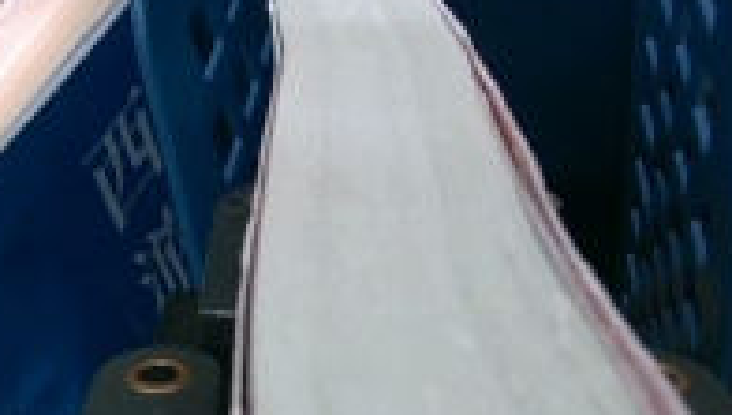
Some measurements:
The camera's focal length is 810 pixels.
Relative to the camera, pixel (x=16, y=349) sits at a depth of 143 mm.
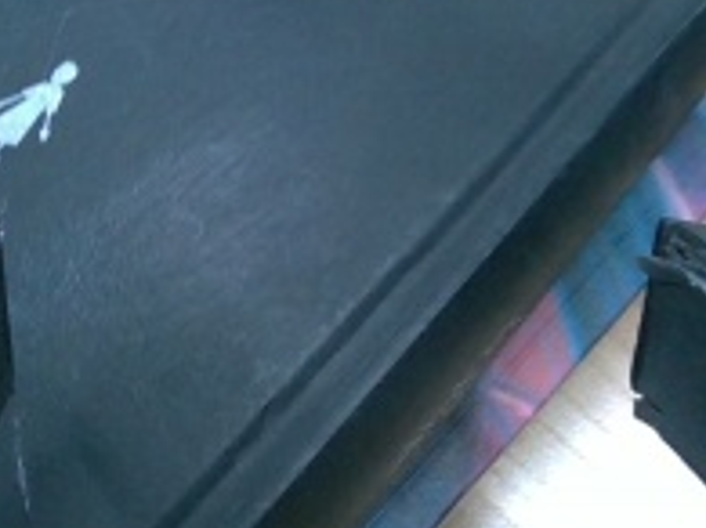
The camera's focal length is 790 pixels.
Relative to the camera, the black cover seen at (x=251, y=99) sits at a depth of 138 mm.
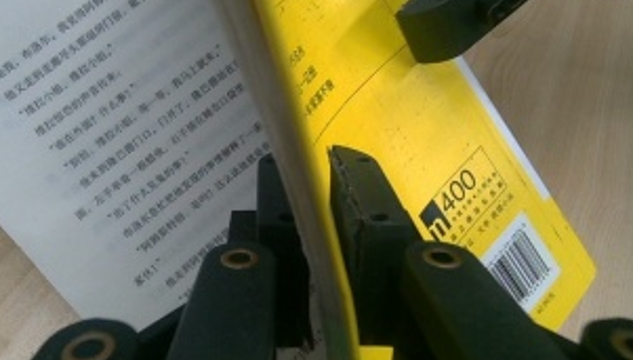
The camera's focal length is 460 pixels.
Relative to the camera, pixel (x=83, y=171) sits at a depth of 103 mm.
